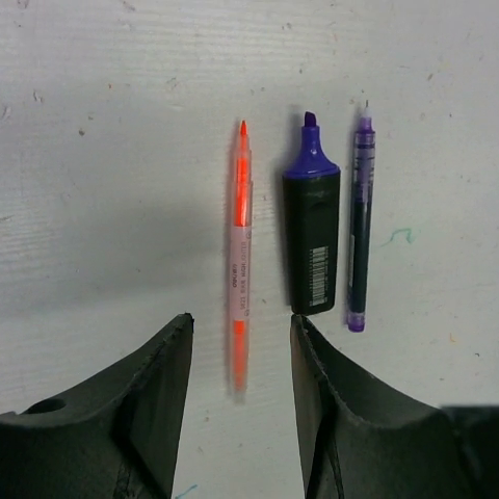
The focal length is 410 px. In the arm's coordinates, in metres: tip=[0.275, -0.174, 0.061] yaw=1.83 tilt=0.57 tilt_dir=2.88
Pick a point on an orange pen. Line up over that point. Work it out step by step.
Orange pen: at (240, 229)
Where the gripper would land: (216, 266)
Gap right in the image ≈ 0.010 m
Gap up in the image ≈ 0.020 m
Image right, in the arm's axes = (cos(yaw), sin(yaw)) = (cos(1.83), sin(1.83)) = (-0.256, 0.967)
Image up, in the arm's axes = (-sin(yaw), cos(yaw)) = (-0.967, -0.256)
Move = gap right × image right + gap up × image up = 0.010 × (-0.256, 0.967) + 0.020 × (-0.967, -0.256) = (-0.022, 0.005) m
New position = tip + move = (0.275, -0.174) + (-0.022, 0.005) = (0.253, -0.169) m
Length of the move = √((-0.022)² + 0.005²) = 0.023 m
Lined up before the move (within 0.02 m)? 0.023 ≥ 0.02, so no
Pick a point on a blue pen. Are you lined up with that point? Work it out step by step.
Blue pen: at (365, 135)
Where the gripper would land: (216, 266)
Gap right in the image ≈ 0.071 m
Gap up in the image ≈ 0.062 m
Image right, in the arm's axes = (cos(yaw), sin(yaw)) = (cos(1.83), sin(1.83)) = (-0.256, 0.967)
Image up, in the arm's axes = (-sin(yaw), cos(yaw)) = (-0.967, -0.256)
Move = gap right × image right + gap up × image up = 0.071 × (-0.256, 0.967) + 0.062 × (-0.967, -0.256) = (-0.078, 0.053) m
New position = tip + move = (0.275, -0.174) + (-0.078, 0.053) = (0.197, -0.121) m
Length of the move = √((-0.078)² + 0.053²) = 0.094 m
Lined up (within 0.02 m)? 0.094 ≥ 0.02, so no
